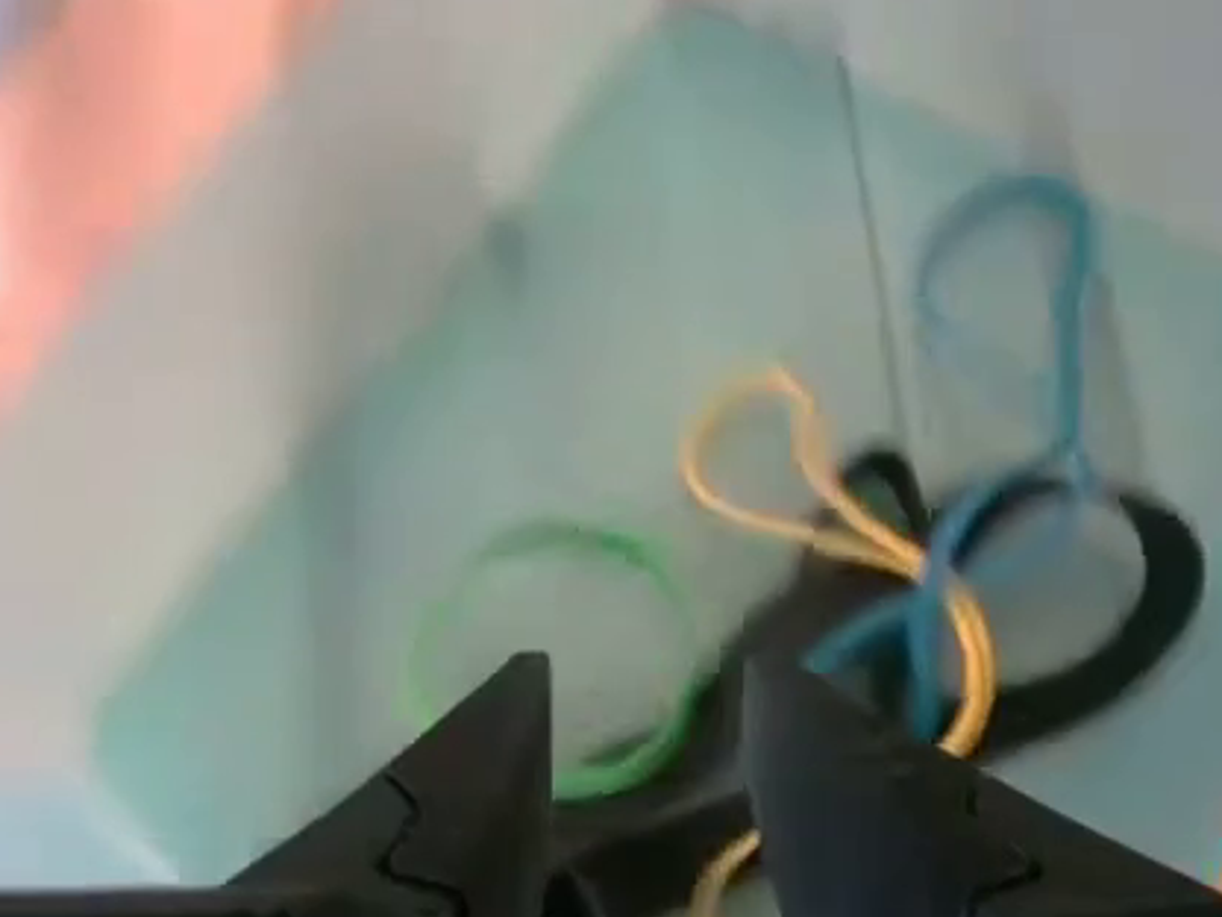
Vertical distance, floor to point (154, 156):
0.000 meters
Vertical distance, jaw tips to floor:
0.082 meters
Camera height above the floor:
0.193 meters
